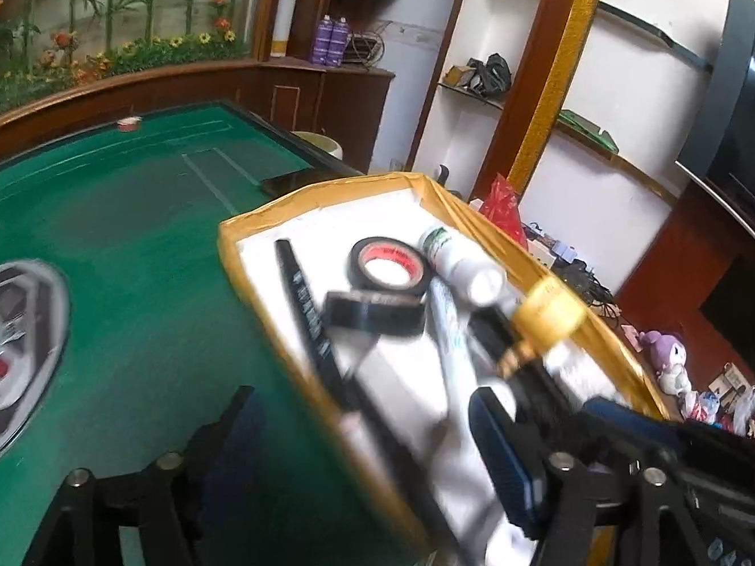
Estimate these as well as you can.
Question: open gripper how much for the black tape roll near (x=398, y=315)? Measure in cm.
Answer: 2.1 centimeters.

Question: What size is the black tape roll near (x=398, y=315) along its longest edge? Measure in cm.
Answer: 5.4 centimeters.

